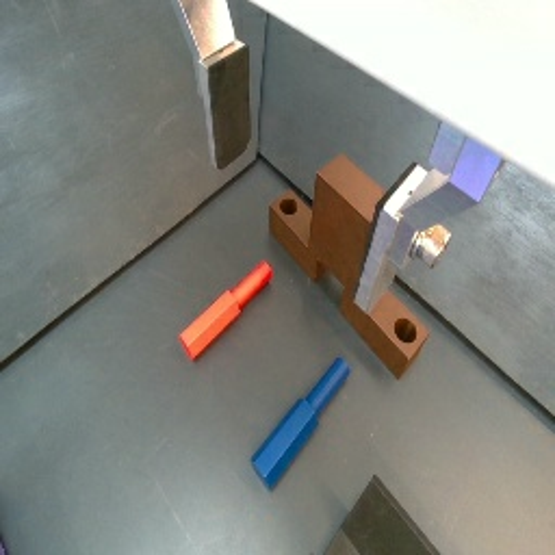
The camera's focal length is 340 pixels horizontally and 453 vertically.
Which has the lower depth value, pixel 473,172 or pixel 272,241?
pixel 473,172
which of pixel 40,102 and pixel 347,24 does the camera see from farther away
pixel 40,102
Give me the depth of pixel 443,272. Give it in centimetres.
32.3
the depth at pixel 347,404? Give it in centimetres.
29.2
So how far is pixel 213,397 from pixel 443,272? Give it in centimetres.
23.2
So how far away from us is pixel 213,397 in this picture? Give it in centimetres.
29.4
